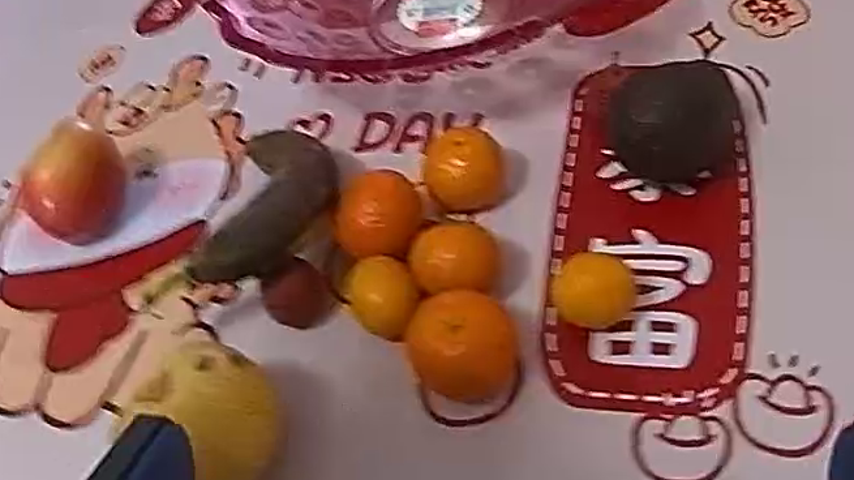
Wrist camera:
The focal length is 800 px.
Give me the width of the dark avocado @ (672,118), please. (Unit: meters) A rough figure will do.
approx. 0.07 m
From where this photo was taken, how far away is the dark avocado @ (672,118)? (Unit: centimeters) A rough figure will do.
approx. 35 cm
